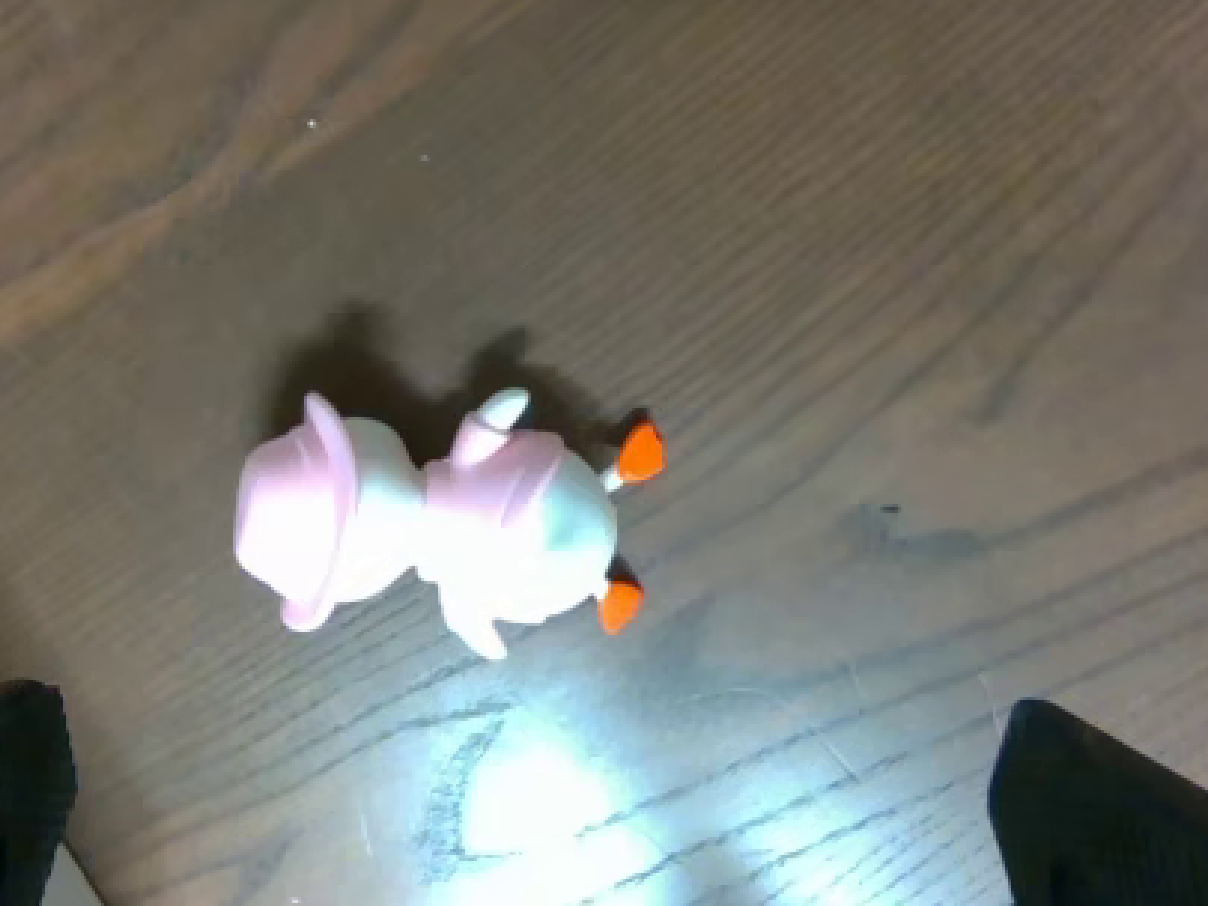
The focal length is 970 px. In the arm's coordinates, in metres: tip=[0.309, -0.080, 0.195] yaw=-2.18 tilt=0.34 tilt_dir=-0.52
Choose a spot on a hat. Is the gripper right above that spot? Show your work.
Hat: at (296, 505)
Spot straight below the gripper: (539, 493)
Gap right in the picture ≈ -0.064 m
Gap up in the picture ≈ -0.003 m
Picture right, in the arm's axes = (cos(yaw), sin(yaw)) = (cos(-2.18), sin(-2.18)) = (-0.572, -0.820)
Picture up, in the arm's axes = (-sin(yaw), cos(yaw)) = (0.820, -0.572)
Move = gap right × picture right + gap up × picture up = -0.064 × (-0.572, -0.820) + (-0.003) × (0.820, -0.572) = (0.034, 0.054) m
Goal = tip + move = (0.309, -0.080) + (0.034, 0.054) = (0.343, -0.026) m
Distance to move = √(0.034² + 0.054²) = 0.064 m
Lined up (within 0.02 m)? 0.064 ≥ 0.02, so no
